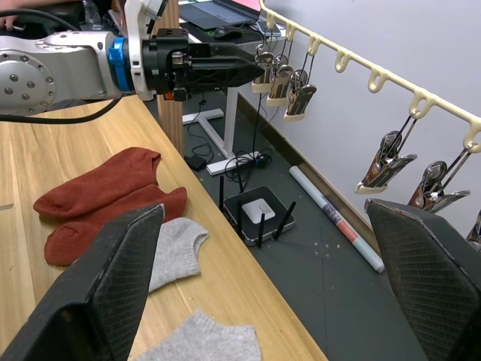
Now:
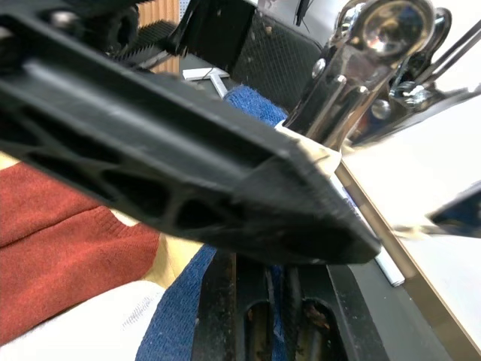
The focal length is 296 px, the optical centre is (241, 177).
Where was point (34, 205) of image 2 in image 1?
[110, 188]
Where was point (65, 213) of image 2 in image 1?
[129, 190]
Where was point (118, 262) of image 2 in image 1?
[166, 209]
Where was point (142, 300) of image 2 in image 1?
[182, 227]
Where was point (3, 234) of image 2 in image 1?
[98, 202]
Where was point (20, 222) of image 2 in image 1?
[105, 196]
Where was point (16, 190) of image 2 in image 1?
[99, 181]
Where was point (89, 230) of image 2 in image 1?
[145, 196]
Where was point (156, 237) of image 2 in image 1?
[185, 196]
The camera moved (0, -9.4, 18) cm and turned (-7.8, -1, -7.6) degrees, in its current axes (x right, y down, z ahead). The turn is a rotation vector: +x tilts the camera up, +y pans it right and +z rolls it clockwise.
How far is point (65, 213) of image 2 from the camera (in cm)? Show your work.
Match in image 1: (129, 190)
Lens distortion: small
Corrected for the turn = (129, 190) rotated by (7.8, 1, 7.6) degrees = (136, 135)
Disparity in y = 135 - 213 = -78 px
Pixels from centre = 135 - 177 = -42 px
Depth = (focal length · move down - pixels from centre · move ahead) / disparity = (296 · (-9.4) - (-42) · 18) / (-78) = (-2782.4 - (-756)) / (-78) = -2026.4 / (-78) = 26.0 cm
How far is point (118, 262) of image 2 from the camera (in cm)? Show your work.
Match in image 1: (166, 209)
Lens distortion: small
Corrected for the turn = (166, 209) rotated by (7.8, 1, 7.6) degrees = (171, 159)
Disparity in y = 159 - 262 = -103 px
Pixels from centre = 159 - 177 = -18 px
Depth = (focal length · move down - pixels from centre · move ahead) / disparity = (296 · (-9.4) - (-18) · 18) / (-103) = (-2782.4 - (-324)) / (-103) = -2458.4 / (-103) = 23.9 cm
